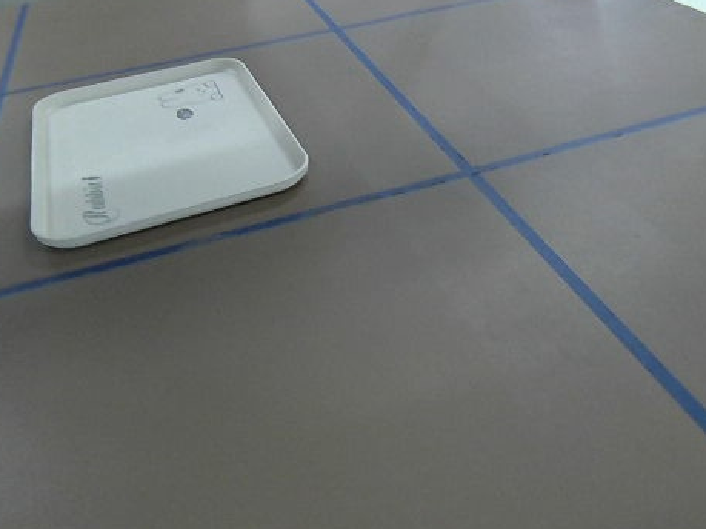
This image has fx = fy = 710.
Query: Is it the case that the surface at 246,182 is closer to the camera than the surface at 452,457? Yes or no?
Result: No.
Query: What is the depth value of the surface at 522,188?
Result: Approximately 546 mm.
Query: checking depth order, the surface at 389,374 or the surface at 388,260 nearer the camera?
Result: The surface at 389,374.
